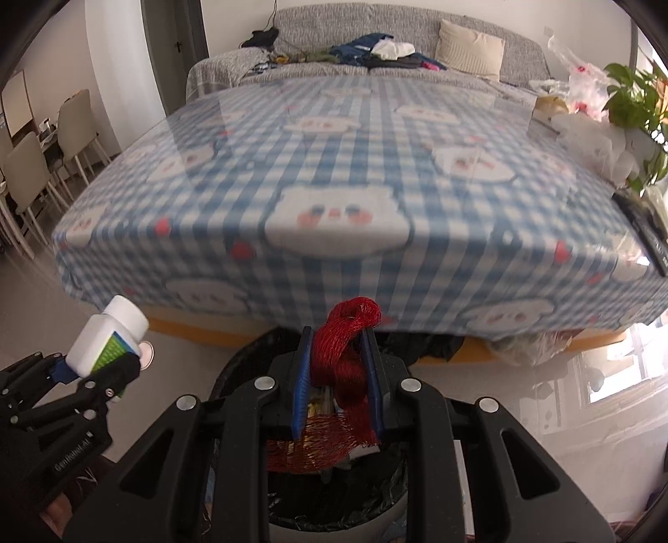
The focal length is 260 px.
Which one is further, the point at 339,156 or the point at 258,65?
the point at 258,65

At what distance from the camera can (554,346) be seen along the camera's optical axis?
344mm

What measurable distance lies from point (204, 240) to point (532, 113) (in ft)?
2.29

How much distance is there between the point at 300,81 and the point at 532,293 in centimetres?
64.8

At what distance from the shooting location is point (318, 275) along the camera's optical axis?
20.5 cm

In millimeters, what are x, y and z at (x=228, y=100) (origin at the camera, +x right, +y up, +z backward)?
(-250, 384, -444)

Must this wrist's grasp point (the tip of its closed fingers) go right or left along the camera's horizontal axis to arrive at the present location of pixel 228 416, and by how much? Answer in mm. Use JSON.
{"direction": "left", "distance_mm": 33}

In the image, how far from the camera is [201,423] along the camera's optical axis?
0.06 metres

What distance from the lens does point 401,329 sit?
0.28m

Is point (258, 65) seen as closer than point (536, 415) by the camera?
No

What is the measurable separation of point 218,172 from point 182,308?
19.0 cm

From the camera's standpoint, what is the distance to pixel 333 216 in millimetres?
174

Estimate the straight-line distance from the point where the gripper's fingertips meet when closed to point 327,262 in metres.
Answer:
0.08

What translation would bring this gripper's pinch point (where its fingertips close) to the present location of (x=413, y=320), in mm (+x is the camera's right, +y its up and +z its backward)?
(75, -14, -128)

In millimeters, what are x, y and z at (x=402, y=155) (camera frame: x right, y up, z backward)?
(61, 115, -230)

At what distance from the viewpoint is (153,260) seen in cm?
21.3

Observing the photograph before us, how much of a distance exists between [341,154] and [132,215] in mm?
225

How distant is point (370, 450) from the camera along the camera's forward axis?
337 mm

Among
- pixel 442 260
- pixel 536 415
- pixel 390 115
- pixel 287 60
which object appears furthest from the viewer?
pixel 287 60

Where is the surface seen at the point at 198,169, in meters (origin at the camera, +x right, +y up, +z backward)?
(-0.156, 0.112, -0.236)

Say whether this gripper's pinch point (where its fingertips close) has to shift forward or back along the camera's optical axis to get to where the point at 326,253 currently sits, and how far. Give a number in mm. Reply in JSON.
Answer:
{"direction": "forward", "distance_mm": 54}

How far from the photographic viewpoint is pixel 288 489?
26.0cm

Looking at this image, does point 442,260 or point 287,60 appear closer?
point 442,260

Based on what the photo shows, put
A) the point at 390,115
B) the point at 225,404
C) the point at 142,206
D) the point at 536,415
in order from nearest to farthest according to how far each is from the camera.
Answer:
the point at 225,404 → the point at 142,206 → the point at 390,115 → the point at 536,415

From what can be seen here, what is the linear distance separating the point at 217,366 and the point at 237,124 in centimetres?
54.1

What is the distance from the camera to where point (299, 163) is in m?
0.22

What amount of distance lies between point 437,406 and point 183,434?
7.4 cm
